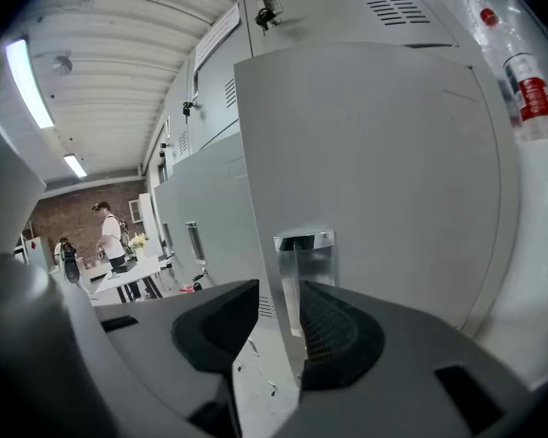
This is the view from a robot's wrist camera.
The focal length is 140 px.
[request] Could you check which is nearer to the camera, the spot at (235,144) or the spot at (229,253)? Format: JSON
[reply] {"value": "spot at (235,144)"}
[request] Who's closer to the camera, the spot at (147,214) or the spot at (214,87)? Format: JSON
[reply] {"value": "spot at (214,87)"}
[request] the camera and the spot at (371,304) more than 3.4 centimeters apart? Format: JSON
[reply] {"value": true}
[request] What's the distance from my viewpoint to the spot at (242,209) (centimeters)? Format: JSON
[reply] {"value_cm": 24.7}
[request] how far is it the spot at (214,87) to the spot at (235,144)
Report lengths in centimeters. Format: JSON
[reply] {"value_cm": 19.5}
